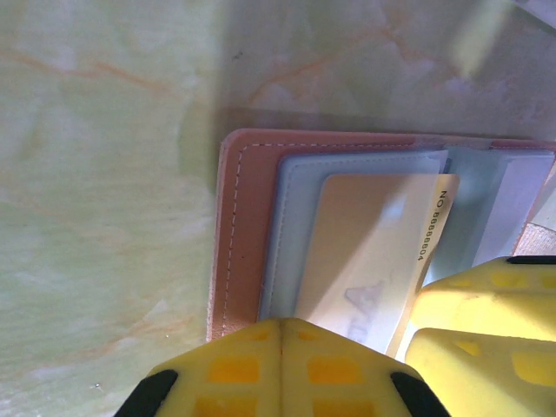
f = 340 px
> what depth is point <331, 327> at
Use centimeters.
Its depth is about 10.2 cm.
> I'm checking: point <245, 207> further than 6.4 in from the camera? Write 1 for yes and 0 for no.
0
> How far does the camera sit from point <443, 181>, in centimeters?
About 10.2 cm from the camera.
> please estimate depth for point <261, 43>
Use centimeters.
It's roughly 6.9 cm from the lens.
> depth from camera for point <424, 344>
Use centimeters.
Depth: 9.3 cm.
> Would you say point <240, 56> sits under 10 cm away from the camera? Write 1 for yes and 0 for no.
1
